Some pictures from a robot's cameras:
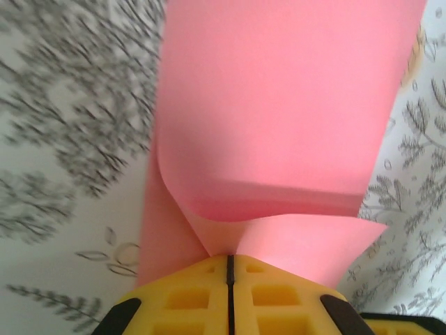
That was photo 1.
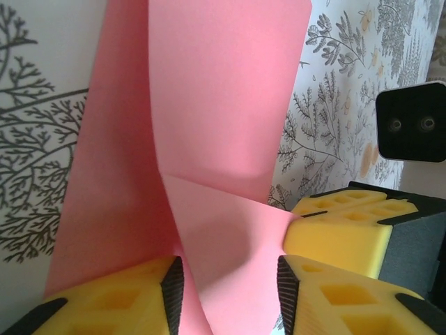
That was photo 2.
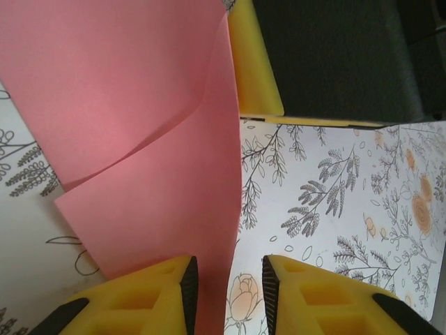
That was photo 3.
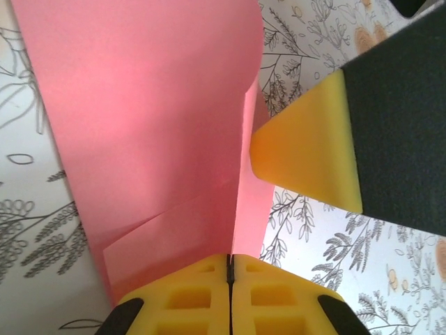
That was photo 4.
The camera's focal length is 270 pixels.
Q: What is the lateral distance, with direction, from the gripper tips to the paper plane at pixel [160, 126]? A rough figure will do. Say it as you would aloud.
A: Left by twenty-five millimetres.
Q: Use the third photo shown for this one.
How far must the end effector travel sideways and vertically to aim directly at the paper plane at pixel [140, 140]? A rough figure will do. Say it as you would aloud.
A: Left by thirty-five millimetres / up by thirty-six millimetres.
